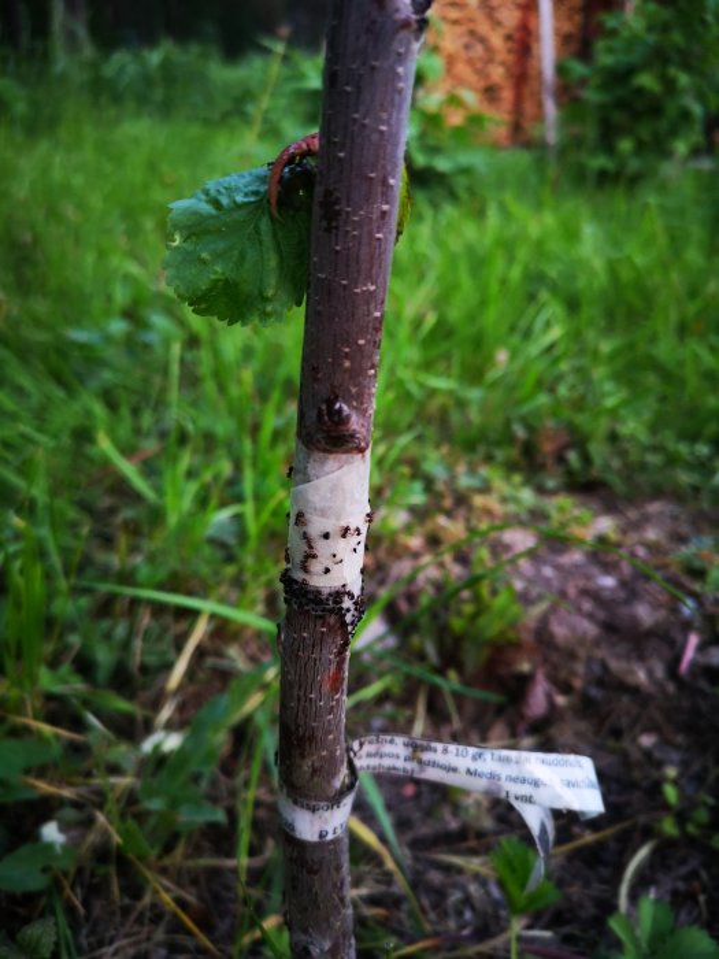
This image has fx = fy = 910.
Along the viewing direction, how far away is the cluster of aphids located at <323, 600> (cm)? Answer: Approximately 27.2 cm.
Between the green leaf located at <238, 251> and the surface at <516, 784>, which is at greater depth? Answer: Looks like the surface at <516, 784>.
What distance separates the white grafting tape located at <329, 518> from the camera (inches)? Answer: The camera is 10.3 in from the white grafting tape located at <329, 518>.
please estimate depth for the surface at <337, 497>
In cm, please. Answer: Estimated at 26.0 cm.
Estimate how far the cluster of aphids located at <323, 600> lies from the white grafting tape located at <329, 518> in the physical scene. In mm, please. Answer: I'd say 27 mm.
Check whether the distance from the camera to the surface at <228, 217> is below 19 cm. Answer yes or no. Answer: no
